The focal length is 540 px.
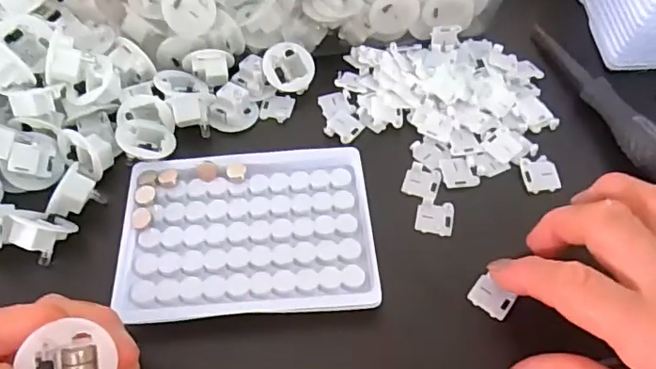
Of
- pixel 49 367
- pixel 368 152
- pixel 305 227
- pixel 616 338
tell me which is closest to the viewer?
pixel 49 367

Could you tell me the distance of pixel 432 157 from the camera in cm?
32.9

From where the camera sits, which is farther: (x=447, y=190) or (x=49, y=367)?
(x=447, y=190)

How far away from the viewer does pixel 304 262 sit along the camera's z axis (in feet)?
0.920

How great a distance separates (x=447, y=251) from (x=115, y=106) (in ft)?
0.700

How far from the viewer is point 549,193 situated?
1.035 ft

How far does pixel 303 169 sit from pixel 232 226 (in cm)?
5.2

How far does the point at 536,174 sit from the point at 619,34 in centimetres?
12.3

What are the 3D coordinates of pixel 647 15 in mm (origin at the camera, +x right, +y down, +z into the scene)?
(193, -102, 329)

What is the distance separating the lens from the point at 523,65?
368mm

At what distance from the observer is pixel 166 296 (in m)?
0.269

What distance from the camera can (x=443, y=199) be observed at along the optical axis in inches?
12.30

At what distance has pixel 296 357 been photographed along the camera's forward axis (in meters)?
0.264

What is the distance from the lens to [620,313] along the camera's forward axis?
216 millimetres

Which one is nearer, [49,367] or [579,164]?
[49,367]

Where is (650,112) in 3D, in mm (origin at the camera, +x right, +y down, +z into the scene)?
(215, -48, 363)

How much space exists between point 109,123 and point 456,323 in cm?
22.9

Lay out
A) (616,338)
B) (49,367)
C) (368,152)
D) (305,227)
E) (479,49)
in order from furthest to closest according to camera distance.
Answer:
(479,49) > (368,152) > (305,227) > (616,338) > (49,367)

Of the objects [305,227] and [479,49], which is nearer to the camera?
[305,227]

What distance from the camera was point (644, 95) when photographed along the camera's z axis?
365mm

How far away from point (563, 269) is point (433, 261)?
0.232 feet

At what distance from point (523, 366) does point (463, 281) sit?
0.052 metres

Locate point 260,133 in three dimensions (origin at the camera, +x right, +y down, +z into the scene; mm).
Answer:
(-43, -33, 346)
